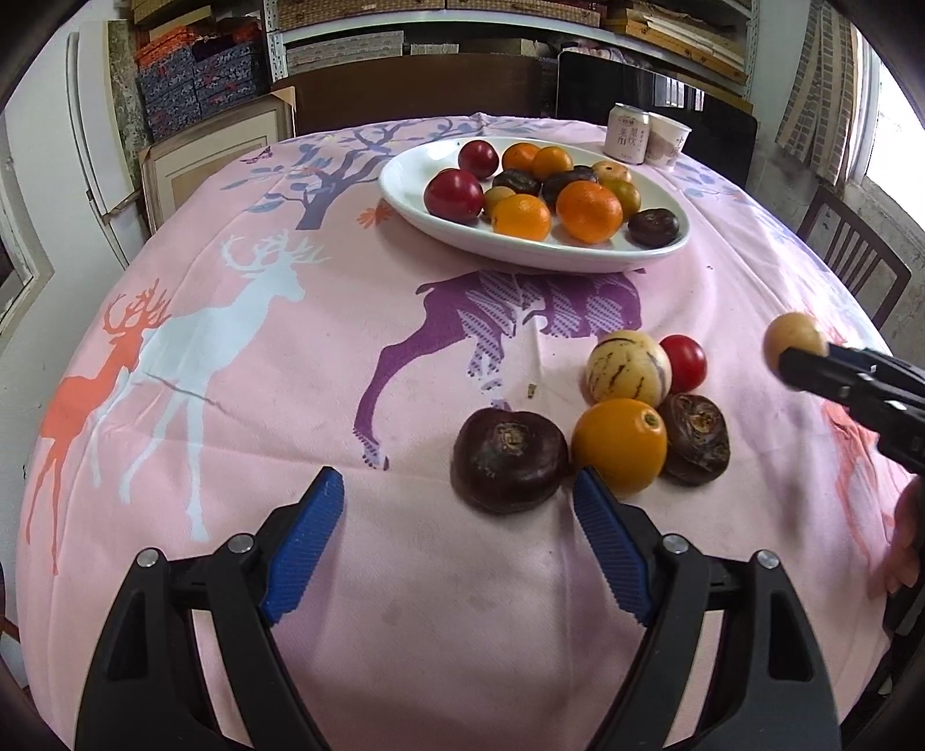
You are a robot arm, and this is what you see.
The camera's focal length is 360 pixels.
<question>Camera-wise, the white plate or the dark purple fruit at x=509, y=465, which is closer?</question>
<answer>Of the white plate and the dark purple fruit at x=509, y=465, the lower depth value goes to the dark purple fruit.</answer>
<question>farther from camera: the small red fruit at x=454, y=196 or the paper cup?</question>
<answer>In this photo, of the small red fruit at x=454, y=196 and the paper cup, the more distant one is the paper cup.</answer>
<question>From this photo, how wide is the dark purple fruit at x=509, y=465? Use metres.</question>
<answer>The breadth of the dark purple fruit at x=509, y=465 is about 0.041 m.</answer>
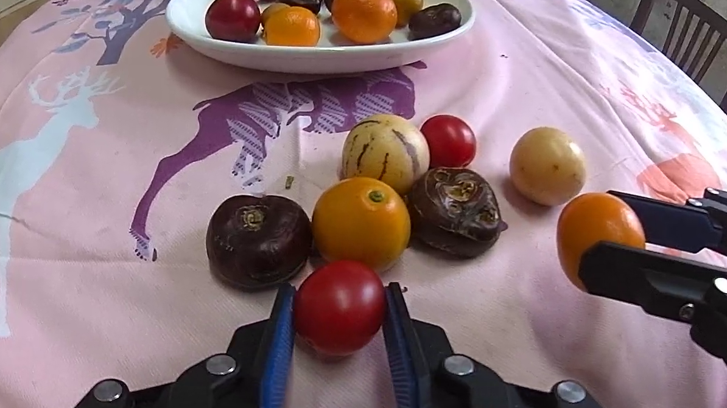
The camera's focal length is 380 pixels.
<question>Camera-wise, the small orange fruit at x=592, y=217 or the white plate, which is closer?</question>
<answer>Of the small orange fruit at x=592, y=217 and the white plate, the lower depth value goes to the small orange fruit.</answer>
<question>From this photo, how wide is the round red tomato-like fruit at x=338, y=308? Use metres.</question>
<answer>The breadth of the round red tomato-like fruit at x=338, y=308 is about 0.027 m.</answer>
